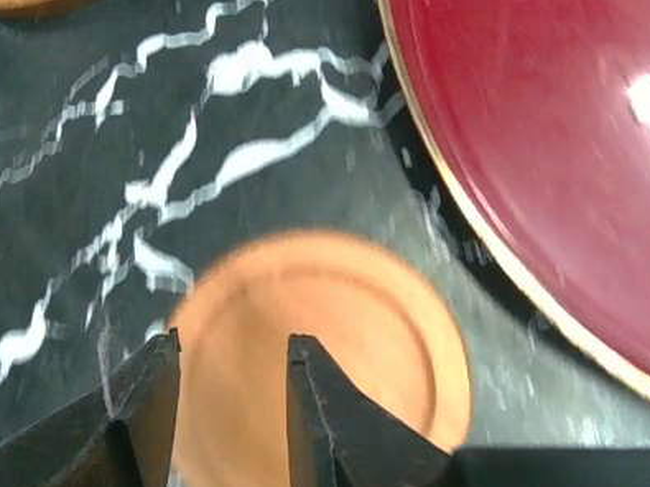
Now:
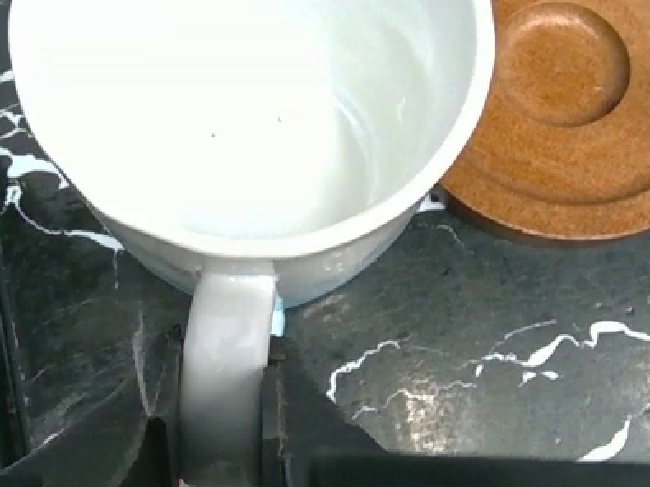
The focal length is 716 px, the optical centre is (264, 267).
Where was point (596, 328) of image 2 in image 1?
[142, 50]
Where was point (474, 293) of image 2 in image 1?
[33, 72]
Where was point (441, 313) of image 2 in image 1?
[13, 101]
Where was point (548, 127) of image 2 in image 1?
out of view
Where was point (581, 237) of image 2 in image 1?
out of view
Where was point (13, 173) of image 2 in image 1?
out of view
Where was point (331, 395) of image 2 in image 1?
out of view
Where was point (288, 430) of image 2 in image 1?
on the gripper
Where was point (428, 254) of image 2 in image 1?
out of view
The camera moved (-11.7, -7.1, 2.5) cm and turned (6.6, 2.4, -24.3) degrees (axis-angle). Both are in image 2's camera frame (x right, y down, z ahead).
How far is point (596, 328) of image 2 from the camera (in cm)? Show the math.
In image 1: (142, 50)
Lens distortion: small
Without the rotation = (142, 50) rotated by (-6.6, -2.4, 24.3) degrees = (197, 98)
Parallax in x = 197 - 596 = -399 px
Pixels from centre = 197 - 264 = -67 px
Depth = (focal length * move right - pixels from centre * move ahead) / parallax = (716 * (-11.7) - (-67) * 2.5) / (-399) = (-8377.2 - (-167.5)) / (-399) = -8209.7 / (-399) = 20.6 cm
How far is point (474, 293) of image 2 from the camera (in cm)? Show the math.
In image 1: (33, 72)
Lens distortion: small
Without the rotation = (33, 72) rotated by (-6.6, -2.4, 24.3) degrees = (90, 73)
Parallax in x = 90 - 474 = -384 px
Pixels from centre = 90 - 264 = -174 px
Depth = (focal length * move right - pixels from centre * move ahead) / parallax = (716 * (-11.7) - (-174) * 2.5) / (-384) = (-8377.2 - (-435)) / (-384) = -7942.2 / (-384) = 20.7 cm
